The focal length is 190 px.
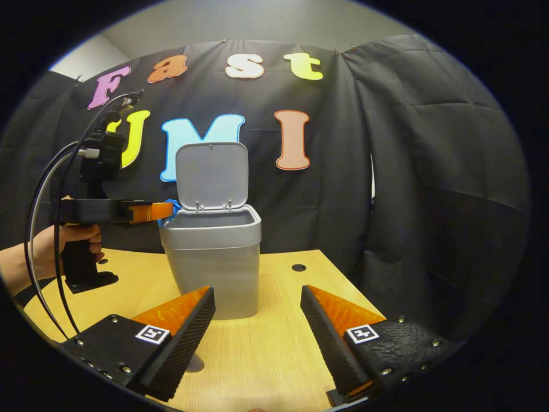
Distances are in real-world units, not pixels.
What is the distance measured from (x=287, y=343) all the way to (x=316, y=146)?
786 millimetres

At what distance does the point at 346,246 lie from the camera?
31.27 inches

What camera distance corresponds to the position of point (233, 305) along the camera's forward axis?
355 millimetres

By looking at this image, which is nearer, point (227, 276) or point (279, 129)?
point (227, 276)

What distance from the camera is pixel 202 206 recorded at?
45.6cm

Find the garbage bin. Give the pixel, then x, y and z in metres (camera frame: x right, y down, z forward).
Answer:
(214, 268), at (-0.115, 0.137, 0.318)

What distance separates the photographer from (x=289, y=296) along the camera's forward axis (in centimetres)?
46.8

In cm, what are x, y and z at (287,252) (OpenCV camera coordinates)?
(6.4, 23.8, 80.8)

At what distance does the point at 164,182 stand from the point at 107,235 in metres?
0.47

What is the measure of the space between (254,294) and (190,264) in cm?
17.0

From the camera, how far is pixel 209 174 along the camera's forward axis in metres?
0.44

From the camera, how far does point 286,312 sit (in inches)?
15.53

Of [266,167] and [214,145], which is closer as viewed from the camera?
[214,145]

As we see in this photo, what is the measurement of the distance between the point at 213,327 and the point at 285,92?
3.214 ft

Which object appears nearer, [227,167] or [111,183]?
[227,167]

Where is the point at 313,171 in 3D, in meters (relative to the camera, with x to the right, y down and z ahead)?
(0.168, -0.166, 0.761)

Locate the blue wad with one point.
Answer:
(175, 210)

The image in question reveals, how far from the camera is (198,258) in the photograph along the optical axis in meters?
0.30

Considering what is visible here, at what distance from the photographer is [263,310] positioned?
40.5 centimetres

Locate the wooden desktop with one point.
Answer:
(268,349)
